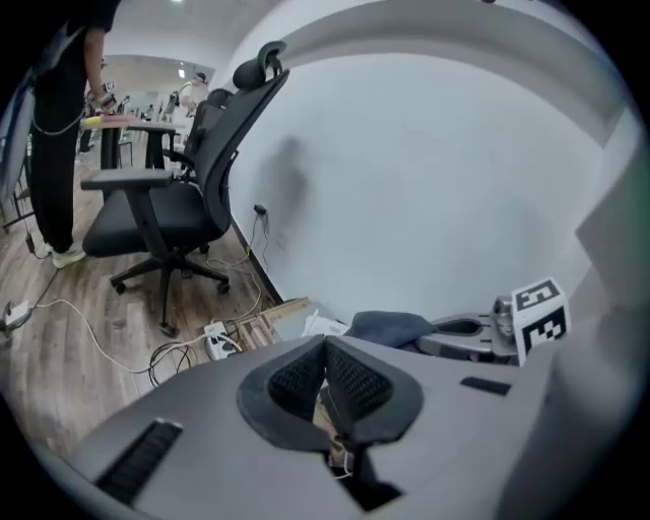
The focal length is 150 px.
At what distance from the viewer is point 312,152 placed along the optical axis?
57.9cm

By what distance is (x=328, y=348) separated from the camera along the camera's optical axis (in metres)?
0.096

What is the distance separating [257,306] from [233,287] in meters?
0.192

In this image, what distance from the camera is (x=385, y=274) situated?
45.8 centimetres

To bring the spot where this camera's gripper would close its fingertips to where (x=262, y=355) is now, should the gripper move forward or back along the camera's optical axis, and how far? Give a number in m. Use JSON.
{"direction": "back", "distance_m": 0.035}

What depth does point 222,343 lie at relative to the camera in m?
0.462

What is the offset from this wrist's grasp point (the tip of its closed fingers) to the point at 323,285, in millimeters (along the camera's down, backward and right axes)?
(54, -519, -13)

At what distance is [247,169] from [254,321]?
3.538 feet

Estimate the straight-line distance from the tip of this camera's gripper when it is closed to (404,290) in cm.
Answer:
39.1

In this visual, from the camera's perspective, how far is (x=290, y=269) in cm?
75.7

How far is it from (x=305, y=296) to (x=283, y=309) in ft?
0.649

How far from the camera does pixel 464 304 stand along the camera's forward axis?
31.3 centimetres

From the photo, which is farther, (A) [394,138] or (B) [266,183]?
(B) [266,183]

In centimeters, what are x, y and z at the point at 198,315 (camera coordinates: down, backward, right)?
(27.6, -61.3, -62.8)

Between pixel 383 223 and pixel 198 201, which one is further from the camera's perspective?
pixel 198 201

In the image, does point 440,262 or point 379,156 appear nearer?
point 440,262

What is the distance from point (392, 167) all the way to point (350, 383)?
0.504 meters

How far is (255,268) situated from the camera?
102.0 cm

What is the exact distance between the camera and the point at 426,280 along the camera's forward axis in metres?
0.380

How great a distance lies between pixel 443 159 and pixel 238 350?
877 millimetres

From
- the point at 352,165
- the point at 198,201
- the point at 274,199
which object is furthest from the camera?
the point at 274,199

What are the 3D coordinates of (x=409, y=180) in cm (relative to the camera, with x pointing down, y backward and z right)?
(-22.2, -36.6, 23.7)

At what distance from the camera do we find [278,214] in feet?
2.538

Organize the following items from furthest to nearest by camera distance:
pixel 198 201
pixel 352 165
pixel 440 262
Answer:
pixel 198 201 > pixel 352 165 > pixel 440 262

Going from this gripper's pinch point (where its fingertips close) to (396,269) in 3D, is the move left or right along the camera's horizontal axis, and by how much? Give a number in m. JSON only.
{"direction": "right", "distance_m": 0.208}

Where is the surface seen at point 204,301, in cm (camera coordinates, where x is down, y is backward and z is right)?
(22.0, -68.3, -64.2)

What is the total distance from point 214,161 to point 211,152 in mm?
113
